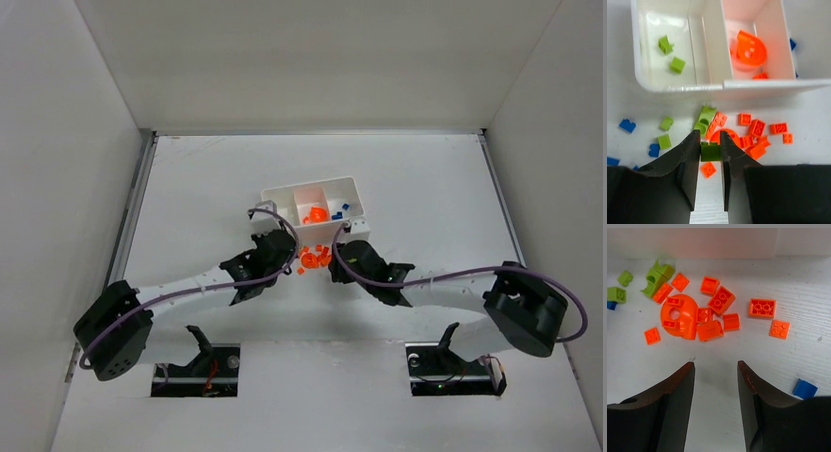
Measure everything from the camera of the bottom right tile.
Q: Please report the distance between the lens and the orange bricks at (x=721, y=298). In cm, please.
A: 18.0 centimetres
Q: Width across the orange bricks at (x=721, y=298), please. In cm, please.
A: 1.8 centimetres
